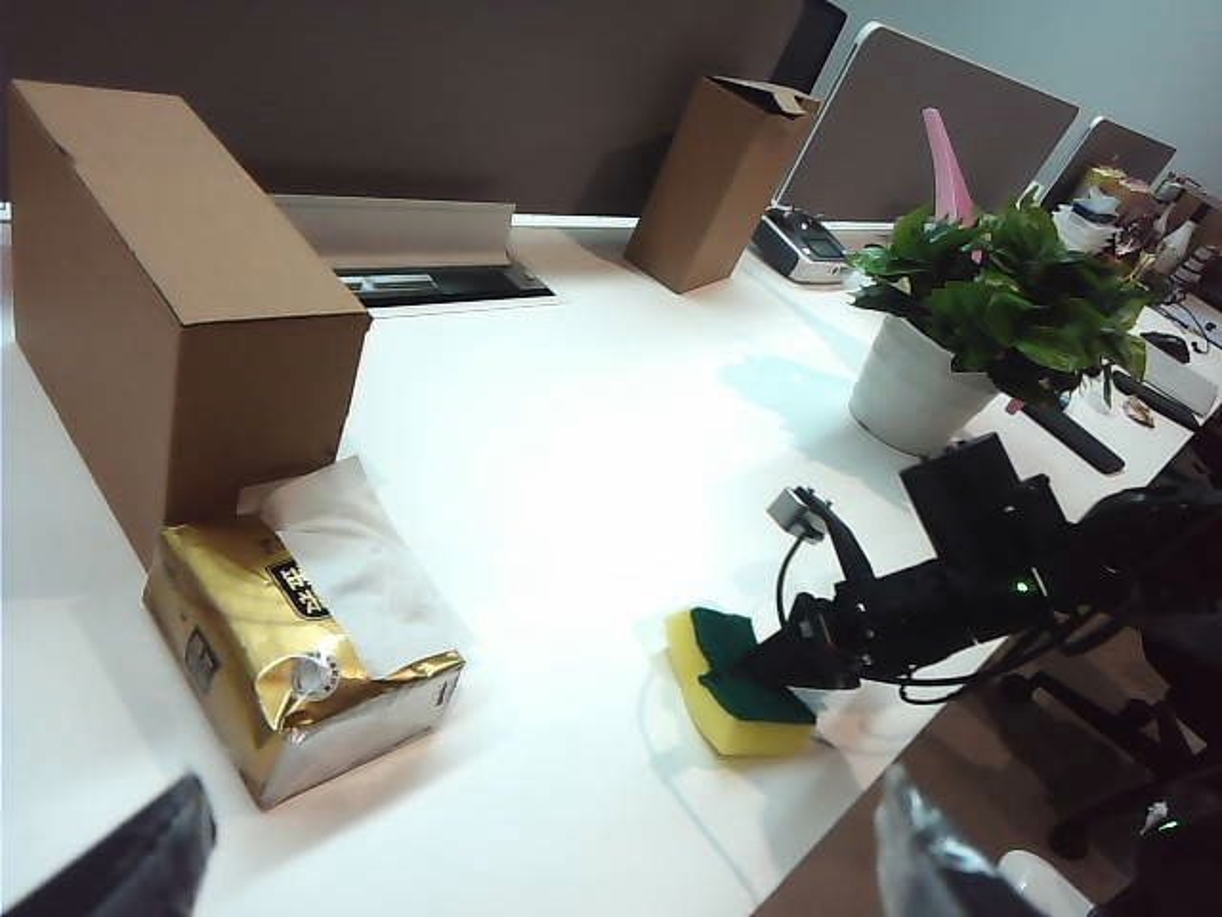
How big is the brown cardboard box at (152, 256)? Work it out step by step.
True span ≈ 25.5 cm
Opposite edges: (56, 85), (274, 475)
Span in the image = √((274 - 56)² + (475 - 85)²) = 447 px
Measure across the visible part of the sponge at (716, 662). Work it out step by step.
True span ≈ 10.7 cm
Opposite edges: (682, 612), (777, 753)
Span in the image = √((777 - 682)² + (753 - 612)²) = 170 px
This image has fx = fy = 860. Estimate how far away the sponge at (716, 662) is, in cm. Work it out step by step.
Distance from the camera = focal length × true span / span in the image = 860 × 10.7 / 170 = 54.1 cm
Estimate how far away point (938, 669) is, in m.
0.70
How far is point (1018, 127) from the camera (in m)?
1.92
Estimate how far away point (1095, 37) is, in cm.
322.2
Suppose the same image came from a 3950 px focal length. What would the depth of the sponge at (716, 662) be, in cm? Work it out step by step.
Distance from the camera = focal length × true span / span in the image = 3950 × 10.7 / 170 = 248.6 cm
